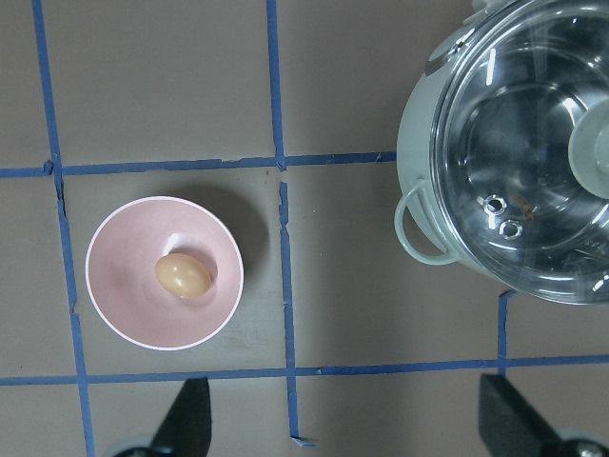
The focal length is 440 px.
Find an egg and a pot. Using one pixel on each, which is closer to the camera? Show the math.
Egg: pixel (183, 275), depth ≈ 44.8 cm
Pot: pixel (419, 124), depth ≈ 37.6 cm
Compare the depths: 37.6 < 44.8
Closer to the camera: pot
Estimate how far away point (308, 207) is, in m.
0.476
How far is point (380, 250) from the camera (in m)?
0.483
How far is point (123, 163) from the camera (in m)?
0.470
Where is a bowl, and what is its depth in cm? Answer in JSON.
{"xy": [119, 308], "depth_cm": 44.2}
